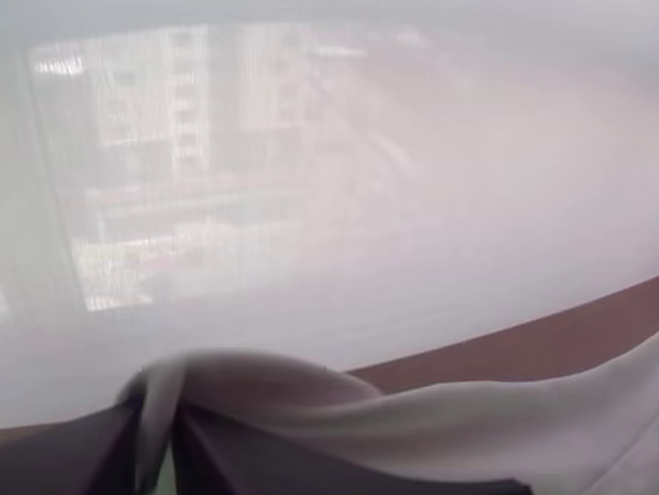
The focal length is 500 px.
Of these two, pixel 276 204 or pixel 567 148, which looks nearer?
pixel 276 204

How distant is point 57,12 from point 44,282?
0.251 meters

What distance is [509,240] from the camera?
0.635m

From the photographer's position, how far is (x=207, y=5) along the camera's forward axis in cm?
32.4

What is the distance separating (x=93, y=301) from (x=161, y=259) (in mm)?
82

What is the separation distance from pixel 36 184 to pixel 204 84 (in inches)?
6.19

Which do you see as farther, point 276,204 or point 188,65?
point 276,204

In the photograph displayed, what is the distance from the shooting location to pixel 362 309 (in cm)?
59.6

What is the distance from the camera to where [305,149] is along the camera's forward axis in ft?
1.417

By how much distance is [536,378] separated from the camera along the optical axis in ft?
1.054

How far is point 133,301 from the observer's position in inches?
18.04

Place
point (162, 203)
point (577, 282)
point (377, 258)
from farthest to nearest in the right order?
point (577, 282)
point (377, 258)
point (162, 203)

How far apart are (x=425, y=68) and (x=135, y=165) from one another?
0.270 m

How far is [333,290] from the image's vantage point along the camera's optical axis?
1.820ft

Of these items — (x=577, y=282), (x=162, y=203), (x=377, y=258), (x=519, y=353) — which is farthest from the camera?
(x=577, y=282)

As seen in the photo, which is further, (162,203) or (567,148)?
(567,148)

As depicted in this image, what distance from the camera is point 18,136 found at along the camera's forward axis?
31.6 centimetres

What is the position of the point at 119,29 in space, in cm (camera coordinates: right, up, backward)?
(-13.6, 15.8, -30.6)

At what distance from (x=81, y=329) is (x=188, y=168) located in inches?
8.22

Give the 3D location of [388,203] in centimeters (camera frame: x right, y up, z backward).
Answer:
(6.1, 4.4, -50.9)

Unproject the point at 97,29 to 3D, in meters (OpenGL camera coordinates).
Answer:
(-0.150, 0.158, -0.300)

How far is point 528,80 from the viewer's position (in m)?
0.484

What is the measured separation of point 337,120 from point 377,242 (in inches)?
6.14
